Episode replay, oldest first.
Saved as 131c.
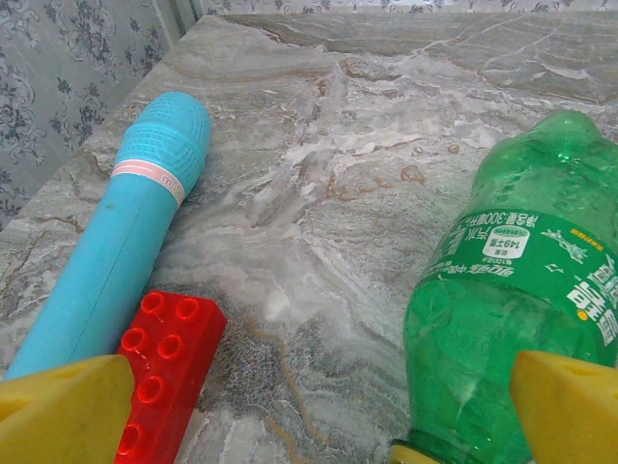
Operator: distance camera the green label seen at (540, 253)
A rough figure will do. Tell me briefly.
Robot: Approximately 4 inches.
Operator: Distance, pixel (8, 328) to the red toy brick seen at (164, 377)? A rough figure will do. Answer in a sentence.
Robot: I'd say 4 inches.
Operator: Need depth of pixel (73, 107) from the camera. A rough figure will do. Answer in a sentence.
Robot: I'd say 13 inches.
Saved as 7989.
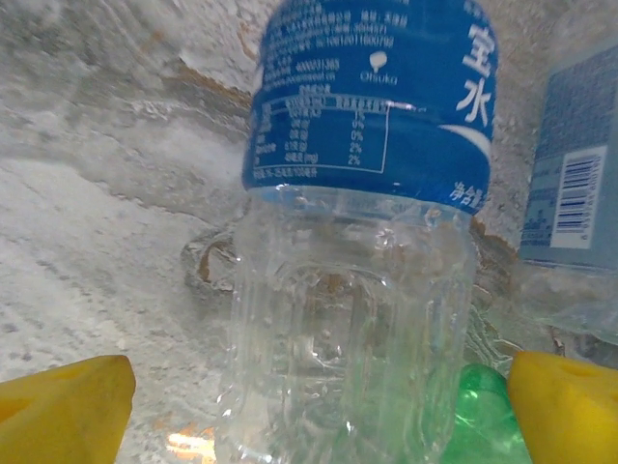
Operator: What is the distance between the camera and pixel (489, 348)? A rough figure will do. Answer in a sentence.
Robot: Pixel (489, 348) sits about 6 inches away.
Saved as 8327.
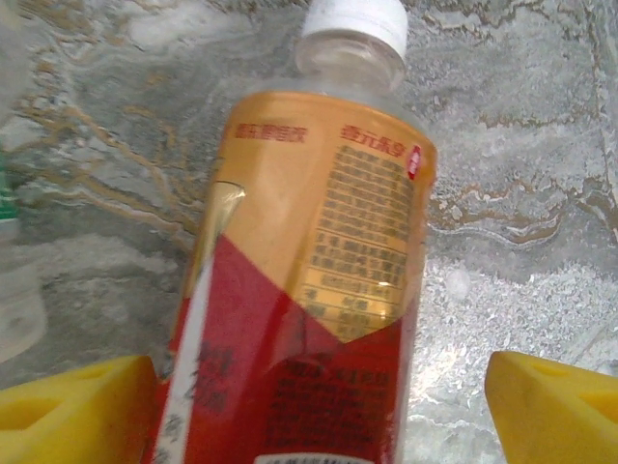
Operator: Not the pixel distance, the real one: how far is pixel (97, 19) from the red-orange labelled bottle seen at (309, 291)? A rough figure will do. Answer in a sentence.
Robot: That's roughly 4 inches.
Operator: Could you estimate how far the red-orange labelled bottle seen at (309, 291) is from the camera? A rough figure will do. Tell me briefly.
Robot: Looks like 3 inches.
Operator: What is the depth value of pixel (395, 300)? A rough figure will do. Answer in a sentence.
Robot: It's about 3 inches away.
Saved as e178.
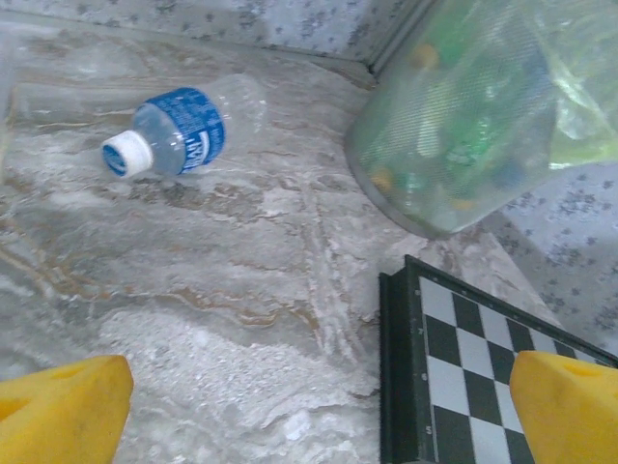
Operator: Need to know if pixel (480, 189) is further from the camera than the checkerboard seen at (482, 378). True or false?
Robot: True.
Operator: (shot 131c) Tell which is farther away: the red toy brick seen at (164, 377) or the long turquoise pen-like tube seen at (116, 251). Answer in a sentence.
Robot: The long turquoise pen-like tube is deeper.
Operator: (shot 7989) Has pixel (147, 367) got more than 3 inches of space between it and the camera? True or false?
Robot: True.
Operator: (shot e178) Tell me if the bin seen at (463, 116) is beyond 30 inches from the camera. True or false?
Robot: False.
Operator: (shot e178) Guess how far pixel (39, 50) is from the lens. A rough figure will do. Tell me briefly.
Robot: Roughly 13 inches.
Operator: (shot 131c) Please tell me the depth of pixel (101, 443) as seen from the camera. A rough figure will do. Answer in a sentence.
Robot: The depth is 3 inches.
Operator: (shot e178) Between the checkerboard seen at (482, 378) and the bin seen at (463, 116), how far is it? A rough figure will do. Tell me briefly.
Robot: Just about 10 inches.
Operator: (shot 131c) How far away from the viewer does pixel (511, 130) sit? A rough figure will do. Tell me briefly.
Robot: 9 inches.
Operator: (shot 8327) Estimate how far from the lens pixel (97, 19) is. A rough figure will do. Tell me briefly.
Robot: About 5 inches from the camera.
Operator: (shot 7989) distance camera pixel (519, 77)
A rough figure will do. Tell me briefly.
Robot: Looks like 6 inches.
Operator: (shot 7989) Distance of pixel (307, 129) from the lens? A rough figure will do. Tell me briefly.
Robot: 3 inches.
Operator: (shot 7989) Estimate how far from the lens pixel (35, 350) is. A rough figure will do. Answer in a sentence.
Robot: Its depth is about 5 inches.
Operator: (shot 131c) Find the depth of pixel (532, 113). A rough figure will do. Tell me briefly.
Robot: Somewhere near 10 inches.
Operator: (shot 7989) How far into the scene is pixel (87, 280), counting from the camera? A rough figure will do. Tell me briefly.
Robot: 5 inches from the camera.
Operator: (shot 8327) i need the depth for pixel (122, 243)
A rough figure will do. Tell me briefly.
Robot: 4 inches or so.
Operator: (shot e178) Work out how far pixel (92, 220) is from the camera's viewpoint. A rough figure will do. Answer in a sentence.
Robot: The camera is 11 inches from pixel (92, 220).
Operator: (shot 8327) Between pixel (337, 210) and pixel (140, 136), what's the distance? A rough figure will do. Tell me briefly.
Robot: roughly 3 inches
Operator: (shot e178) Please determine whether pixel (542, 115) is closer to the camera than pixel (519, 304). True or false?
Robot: True.
